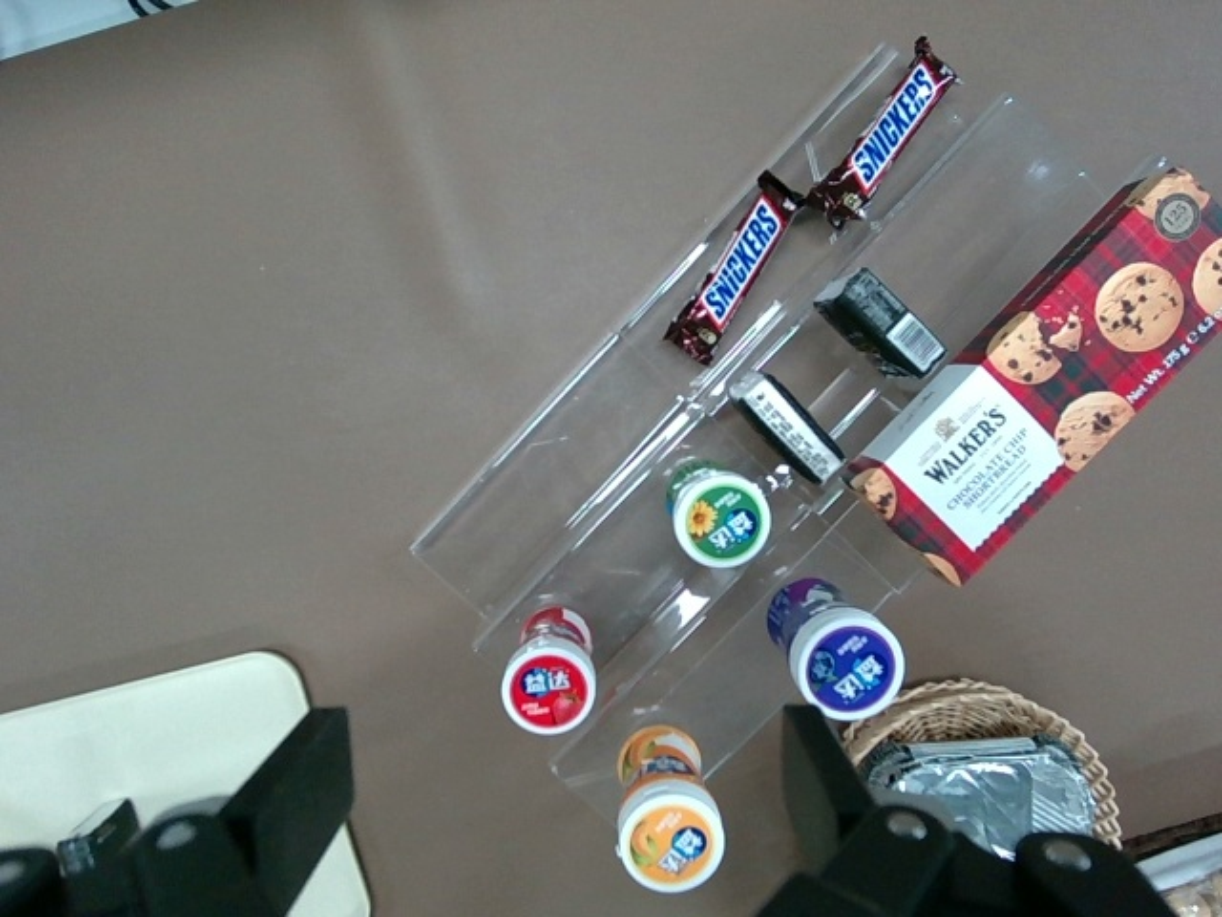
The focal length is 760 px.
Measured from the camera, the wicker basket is 57.3 cm away.
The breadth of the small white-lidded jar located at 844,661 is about 5.2 cm.
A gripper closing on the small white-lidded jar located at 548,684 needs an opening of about 4.8 cm.
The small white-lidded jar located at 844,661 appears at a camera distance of 38.6 cm.
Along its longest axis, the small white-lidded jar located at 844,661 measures 8.2 cm.
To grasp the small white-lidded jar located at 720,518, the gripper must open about 5.8 cm.
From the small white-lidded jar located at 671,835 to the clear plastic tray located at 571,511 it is 25.0 cm.
